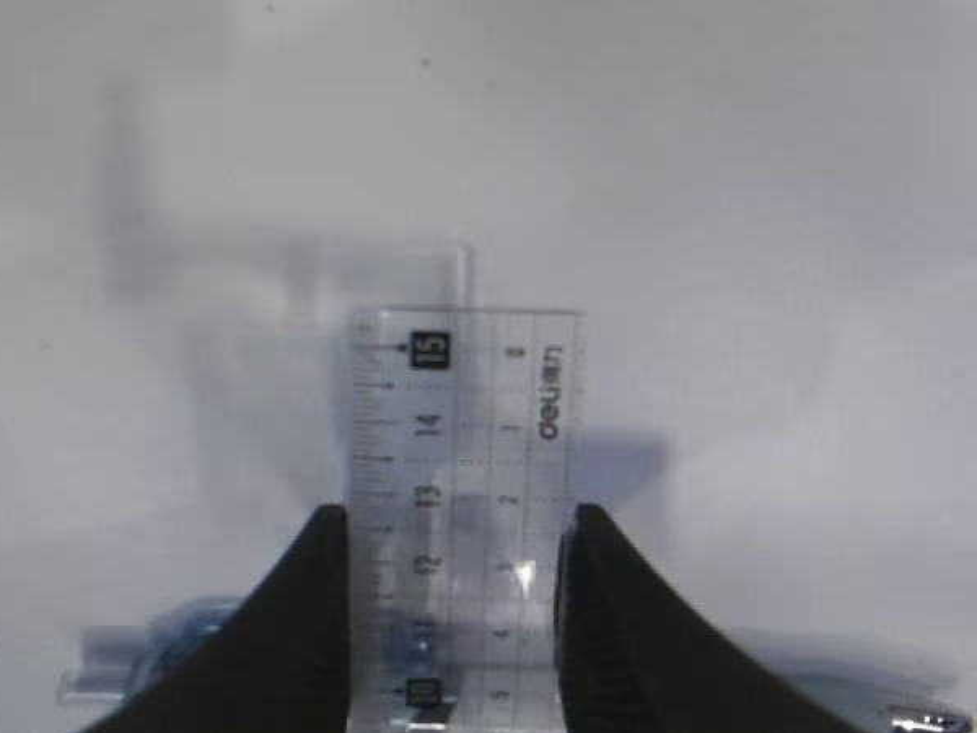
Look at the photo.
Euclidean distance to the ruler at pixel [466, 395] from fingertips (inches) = 0.9
